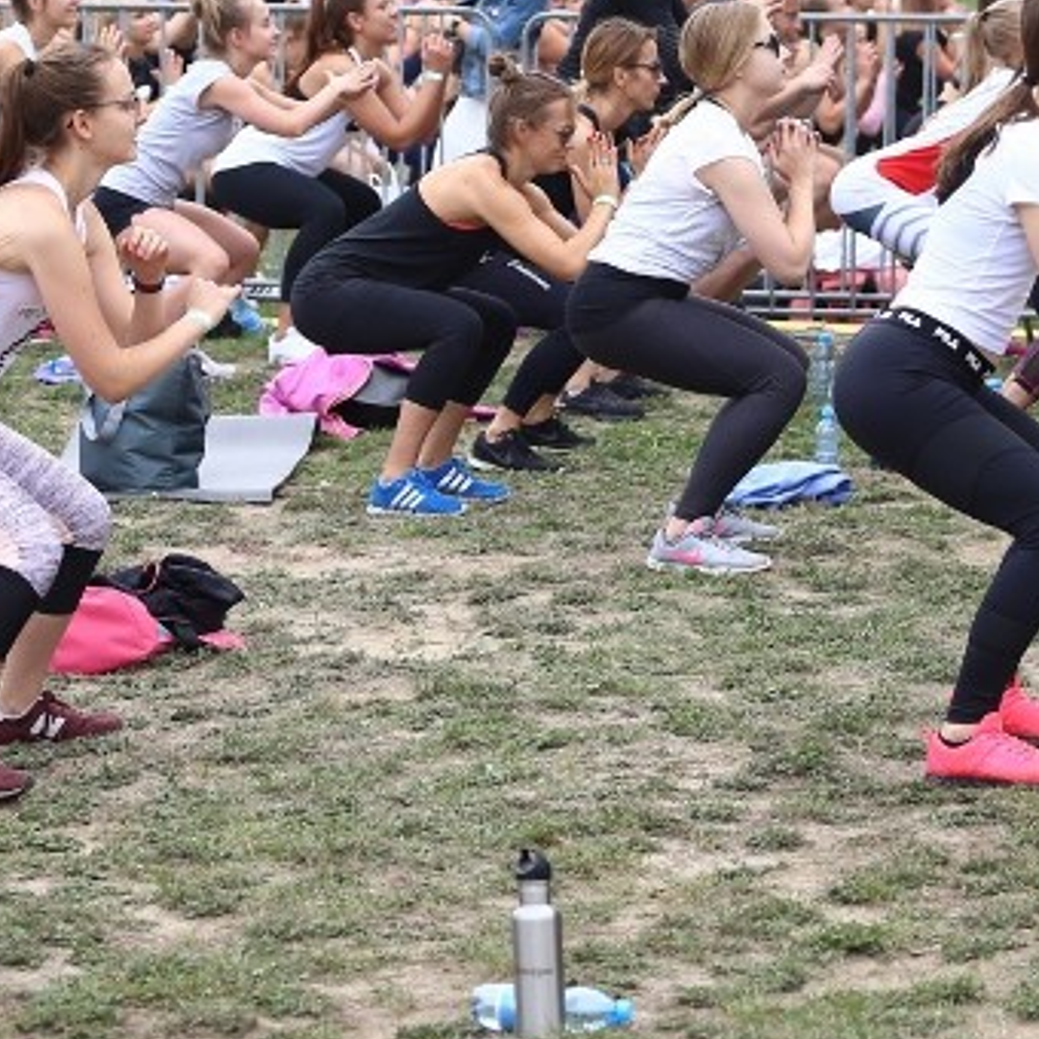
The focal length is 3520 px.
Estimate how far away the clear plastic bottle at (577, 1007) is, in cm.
649.6
